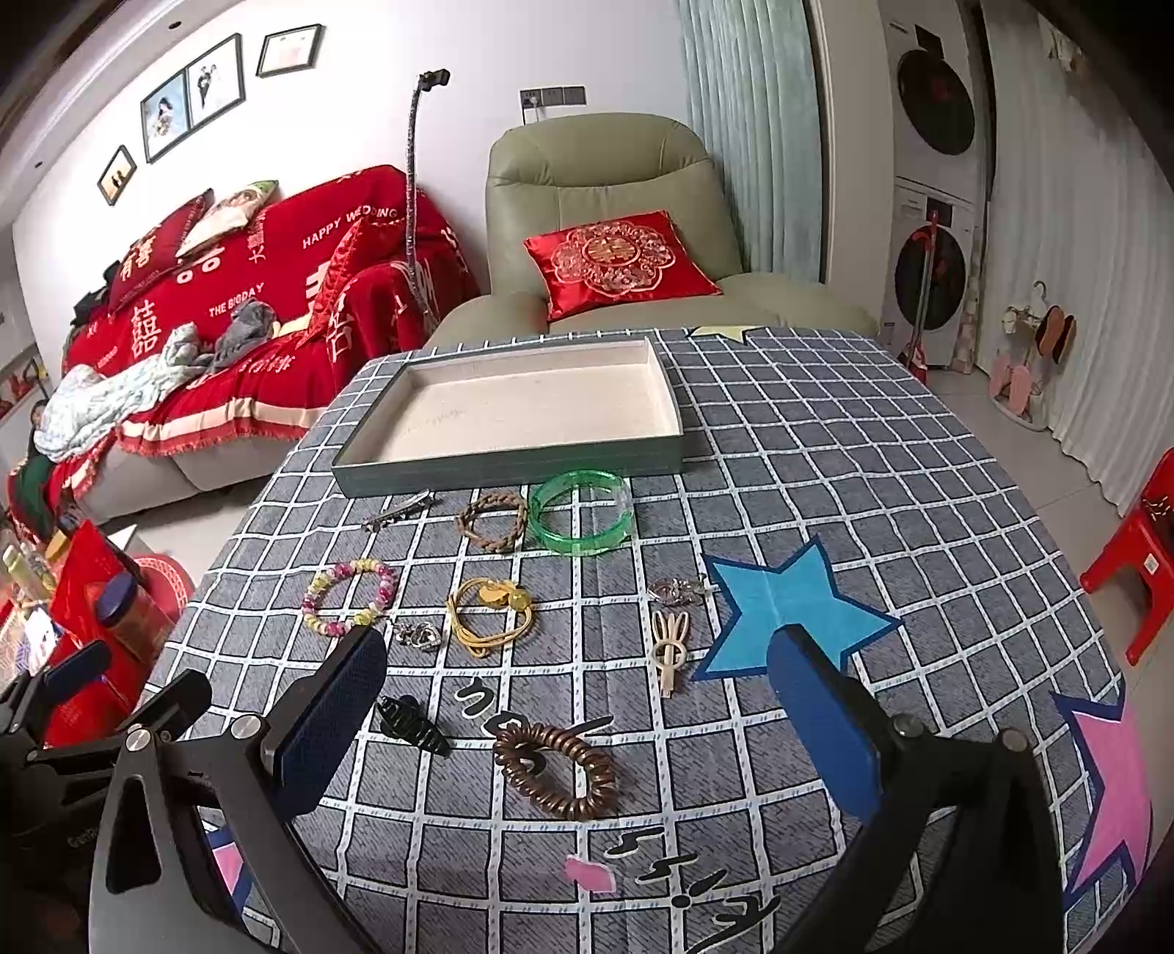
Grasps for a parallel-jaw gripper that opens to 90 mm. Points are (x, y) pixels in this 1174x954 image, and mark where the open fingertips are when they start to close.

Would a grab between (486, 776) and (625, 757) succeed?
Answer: Yes

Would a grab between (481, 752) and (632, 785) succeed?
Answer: Yes

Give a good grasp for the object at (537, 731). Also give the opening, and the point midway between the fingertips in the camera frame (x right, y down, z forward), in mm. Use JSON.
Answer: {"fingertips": [[512, 815], [595, 727]], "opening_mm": 60, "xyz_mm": [-9, 126, 184]}

